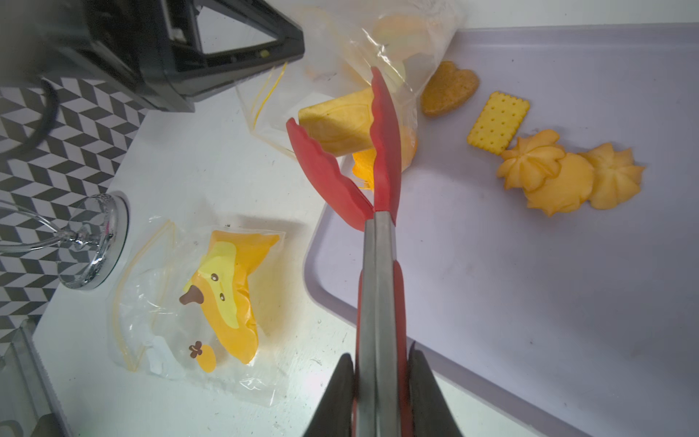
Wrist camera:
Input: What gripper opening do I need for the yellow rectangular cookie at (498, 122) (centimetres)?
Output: It's about 3.2 centimetres across.
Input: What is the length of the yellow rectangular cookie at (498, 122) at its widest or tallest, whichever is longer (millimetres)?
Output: Somewhere around 48 millimetres.
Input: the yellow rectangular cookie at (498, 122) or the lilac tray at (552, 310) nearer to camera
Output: The lilac tray is closer.
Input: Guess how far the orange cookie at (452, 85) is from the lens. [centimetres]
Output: Estimated at 22.2 centimetres.
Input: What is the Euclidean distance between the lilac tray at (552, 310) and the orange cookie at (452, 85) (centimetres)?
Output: It comes to 18.7 centimetres.
